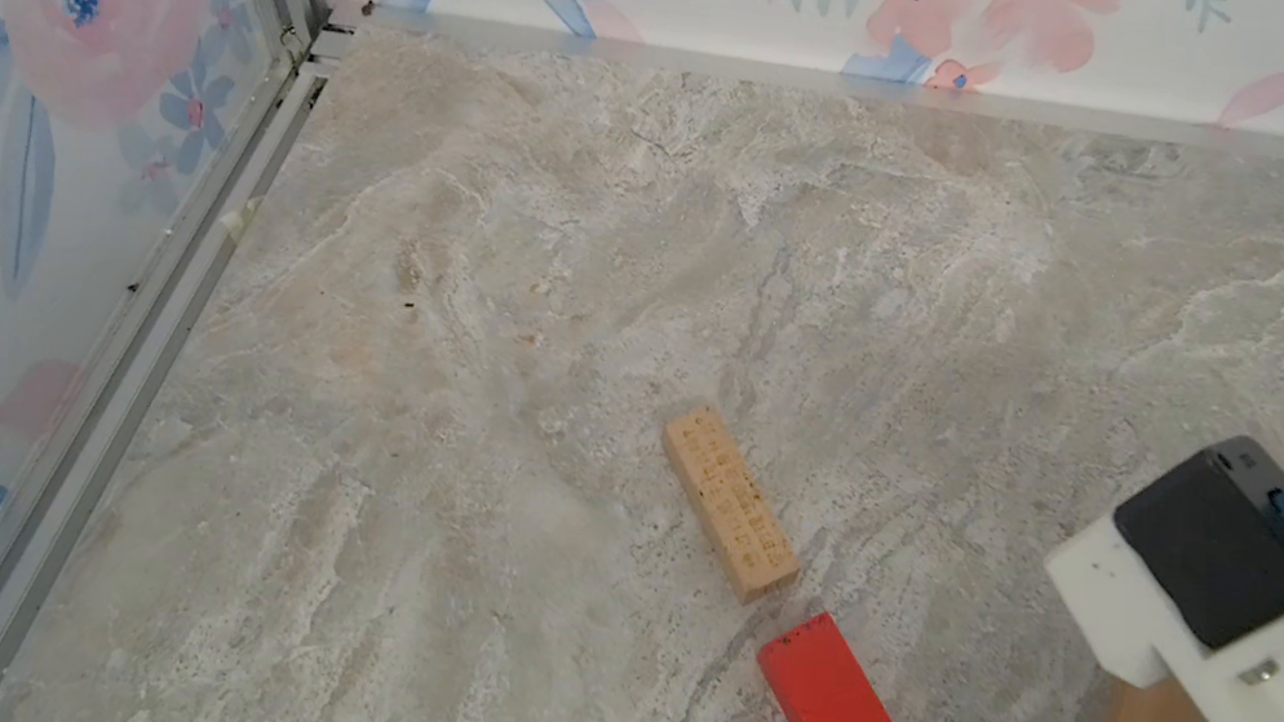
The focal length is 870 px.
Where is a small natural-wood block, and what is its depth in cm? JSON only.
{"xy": [716, 474], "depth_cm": 34.9}
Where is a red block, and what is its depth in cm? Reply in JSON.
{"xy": [811, 668], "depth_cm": 30.8}
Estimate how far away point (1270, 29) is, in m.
0.490
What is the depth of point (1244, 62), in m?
0.507
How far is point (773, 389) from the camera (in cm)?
39.1
